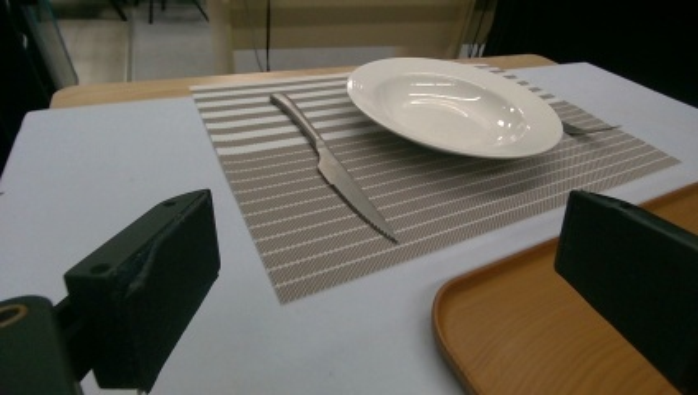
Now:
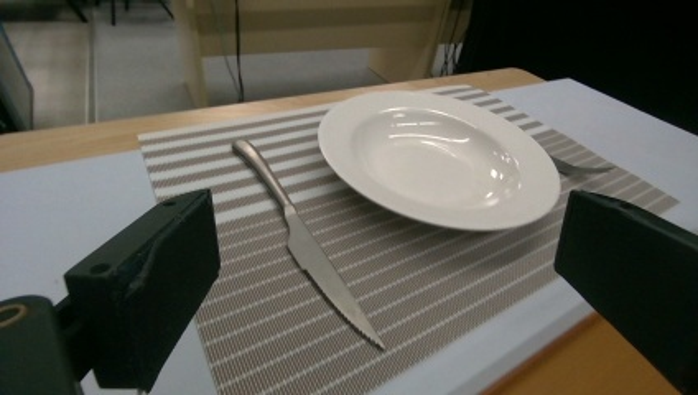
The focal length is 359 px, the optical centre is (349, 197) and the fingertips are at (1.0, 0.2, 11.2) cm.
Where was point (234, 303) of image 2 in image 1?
[273, 202]
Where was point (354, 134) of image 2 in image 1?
[378, 89]
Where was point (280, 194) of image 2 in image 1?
[312, 132]
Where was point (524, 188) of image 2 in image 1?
[528, 132]
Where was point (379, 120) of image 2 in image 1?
[400, 81]
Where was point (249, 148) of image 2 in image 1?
[285, 99]
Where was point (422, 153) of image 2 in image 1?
[437, 109]
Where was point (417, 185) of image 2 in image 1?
[432, 132]
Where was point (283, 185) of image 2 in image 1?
[315, 127]
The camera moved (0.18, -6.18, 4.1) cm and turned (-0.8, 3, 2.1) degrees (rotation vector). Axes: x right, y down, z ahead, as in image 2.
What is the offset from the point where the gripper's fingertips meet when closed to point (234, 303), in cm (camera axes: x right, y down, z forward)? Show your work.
Match in image 1: (273, 202)
Lens distortion: small
Corrected for the turn = (273, 202) rotated by (0.8, -3, -2.1) degrees = (253, 200)
Shift in y = 200 - 303 = -103 px
Pixels from centre = 200 - 197 = 3 px
Depth = (focal length * move down - pixels from centre * move ahead) / shift = (359 * (-6.18) - 3 * 4.1) / (-103) = (-2218.62 - 12.3) / (-103) = -2230.92 / (-103) = 21.7 cm
Right of the camera = (x - centre x) * depth / focal length = (234 - 349) * 21.7 / 359 = -7.0 cm
Down from the camera = (y - centre y) * depth / focal length = (303 - 197) * 21.7 / 359 = 6.4 cm
Offset = (right, down, depth) - fingertips = (-7.0, 6.4, 21.7) - (1.0, 0.2, 11.2) = (-8.0, 6.2, 10.5) cm
Would the fingertips close on that exact spot? no
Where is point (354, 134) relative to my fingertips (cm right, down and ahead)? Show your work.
Match in image 1: (378, 89)
Lens distortion: small
Corrected for the turn = (378, 89) rotated by (0.8, -3, -2.1) degrees = (355, 83)
Shift in y = 83 - 134 = -51 px
Pixels from centre = 83 - 197 = -114 px
Depth = (focal length * move down - pixels from centre * move ahead) / shift = (359 * (-6.18) - (-114) * 4.1) / (-51) = (-2218.62 - (-467.4)) / (-51) = -1751.22 / (-51) = 34.3 cm
Right of the camera = (x - centre x) * depth / focal length = (354 - 349) * 34.3 / 359 = 0.5 cm
Down from the camera = (y - centre y) * depth / focal length = (134 - 197) * 34.3 / 359 = -6.0 cm
Offset = (right, down, depth) - fingertips = (0.5, -6.0, 34.3) - (1.0, 0.2, 11.2) = (-0.5, -6.2, 23.1) cm
Would the fingertips close on that exact spot? no
